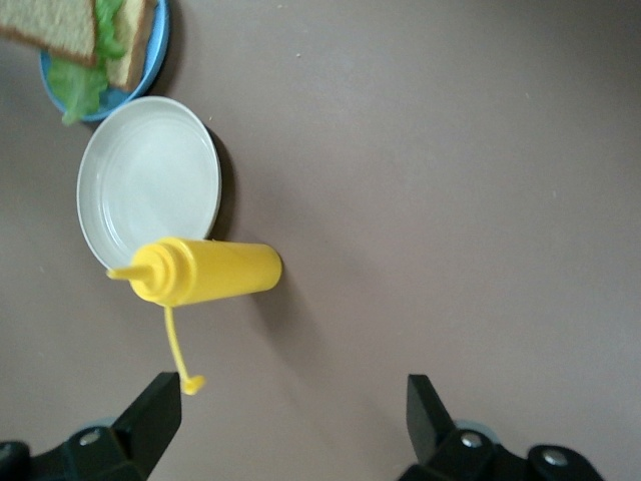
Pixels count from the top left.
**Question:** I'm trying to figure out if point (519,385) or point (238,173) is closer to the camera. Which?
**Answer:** point (519,385)

